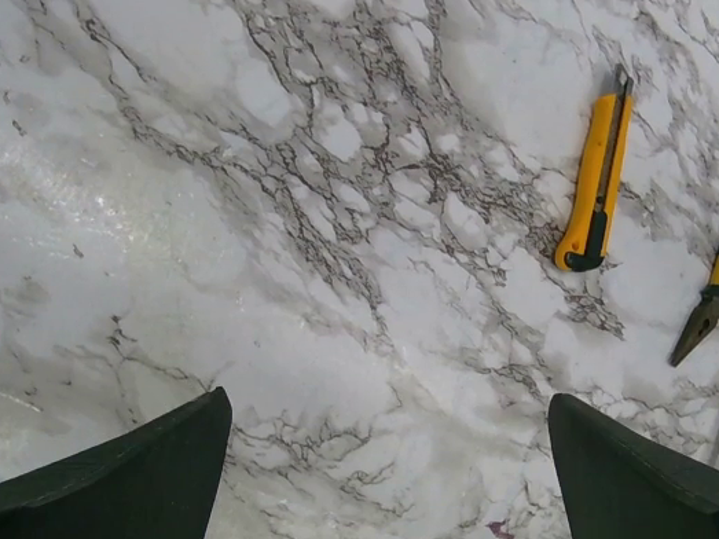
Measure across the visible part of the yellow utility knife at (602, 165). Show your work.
True size ≈ 14.3 cm
Endpoints: (575, 269), (627, 74)
Size in the image = √((627 − 575)² + (269 − 74)²) = 202 px
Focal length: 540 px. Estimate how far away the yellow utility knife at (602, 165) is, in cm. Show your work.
Depth = focal length × true size ÷ size in the image = 540 × 14.3 ÷ 202 = 38.2 cm
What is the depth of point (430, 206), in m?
0.319
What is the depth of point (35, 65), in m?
0.223
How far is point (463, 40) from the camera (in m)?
0.319
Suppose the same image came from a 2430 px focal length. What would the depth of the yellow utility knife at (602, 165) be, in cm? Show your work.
Depth = focal length × true size ÷ size in the image = 2430 × 14.3 ÷ 202 = 172.0 cm
